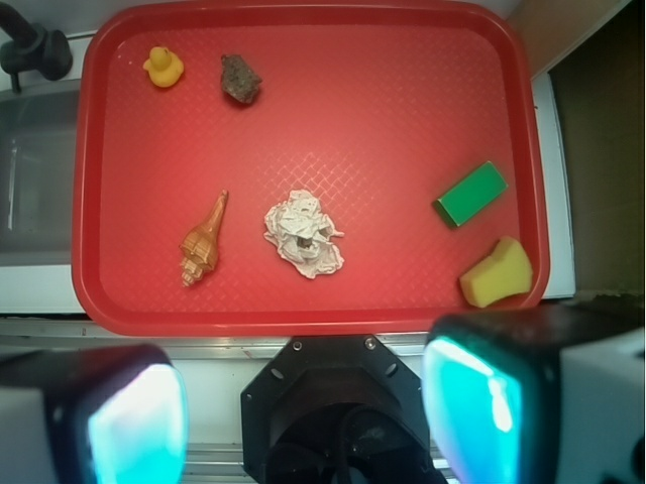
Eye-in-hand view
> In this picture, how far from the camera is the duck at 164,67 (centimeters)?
Looks like 28.5 cm.
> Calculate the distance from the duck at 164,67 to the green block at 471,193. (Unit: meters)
Best guess: 0.291 m.
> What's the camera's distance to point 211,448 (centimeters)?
Its depth is about 28.4 cm.
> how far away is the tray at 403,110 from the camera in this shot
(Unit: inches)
About 11.7 in.
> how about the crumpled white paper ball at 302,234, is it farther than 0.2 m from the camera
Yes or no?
Yes.
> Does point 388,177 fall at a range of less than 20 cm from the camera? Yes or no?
No.
